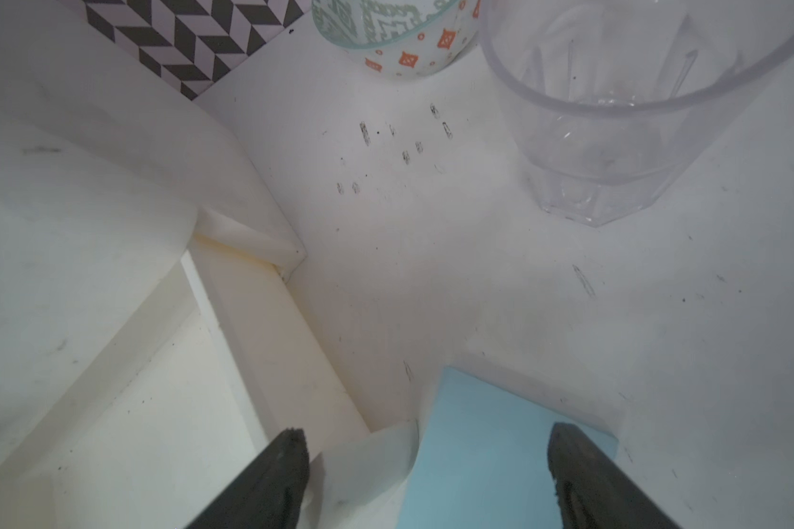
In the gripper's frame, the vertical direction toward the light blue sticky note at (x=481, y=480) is down.
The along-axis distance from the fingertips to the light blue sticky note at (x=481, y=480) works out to 2.4 cm.
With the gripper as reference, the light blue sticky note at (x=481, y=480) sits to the right.
